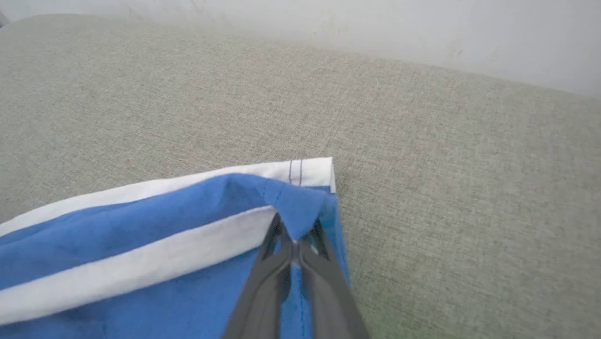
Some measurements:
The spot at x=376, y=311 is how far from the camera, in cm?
12
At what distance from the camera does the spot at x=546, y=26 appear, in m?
0.26
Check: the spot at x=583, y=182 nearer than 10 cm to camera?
no
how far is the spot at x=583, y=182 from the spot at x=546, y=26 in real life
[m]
0.19
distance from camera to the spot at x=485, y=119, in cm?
19
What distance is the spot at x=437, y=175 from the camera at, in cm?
16
